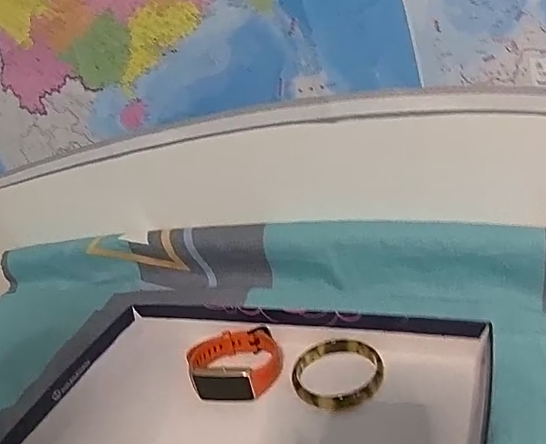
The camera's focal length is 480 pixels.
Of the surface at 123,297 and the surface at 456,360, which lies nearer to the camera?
The surface at 456,360.
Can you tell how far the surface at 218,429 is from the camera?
278 millimetres.
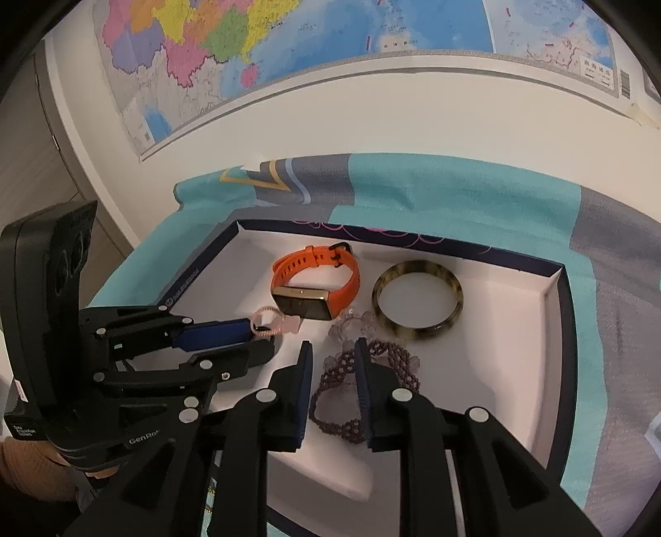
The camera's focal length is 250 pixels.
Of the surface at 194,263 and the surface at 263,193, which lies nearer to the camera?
The surface at 194,263.
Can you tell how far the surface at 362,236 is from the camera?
189 millimetres.
